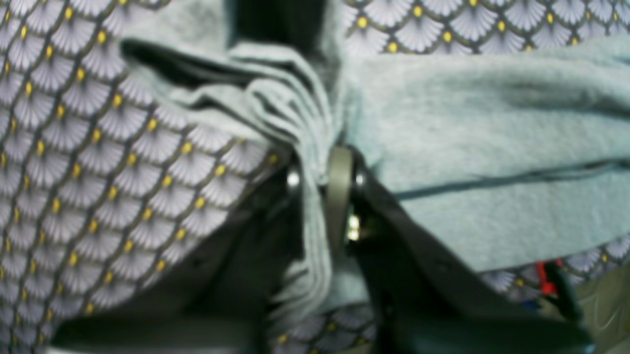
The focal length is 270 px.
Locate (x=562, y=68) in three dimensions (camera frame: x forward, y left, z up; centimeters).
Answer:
(16.3, -15.0, 6.9)

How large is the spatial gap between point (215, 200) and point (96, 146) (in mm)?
90

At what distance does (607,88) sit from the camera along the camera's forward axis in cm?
16.5

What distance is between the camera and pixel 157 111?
0.602 ft

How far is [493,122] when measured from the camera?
177mm

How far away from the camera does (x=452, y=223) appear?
0.181 metres

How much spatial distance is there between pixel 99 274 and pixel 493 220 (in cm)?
28.9

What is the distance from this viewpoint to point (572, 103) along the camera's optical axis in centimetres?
17.1

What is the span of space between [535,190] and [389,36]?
145 millimetres

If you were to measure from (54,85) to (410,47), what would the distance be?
0.245 m

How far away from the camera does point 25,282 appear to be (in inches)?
7.86

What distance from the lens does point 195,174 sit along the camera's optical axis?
19.1 centimetres

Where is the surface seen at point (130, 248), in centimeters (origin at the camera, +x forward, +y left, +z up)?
(19.7, 14.1, -5.1)

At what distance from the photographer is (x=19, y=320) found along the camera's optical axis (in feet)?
0.671

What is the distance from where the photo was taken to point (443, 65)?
167 millimetres

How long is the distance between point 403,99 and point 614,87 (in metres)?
0.133

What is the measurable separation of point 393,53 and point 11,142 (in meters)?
0.273

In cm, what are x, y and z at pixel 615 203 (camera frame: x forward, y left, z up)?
(19.1, -21.5, -1.8)
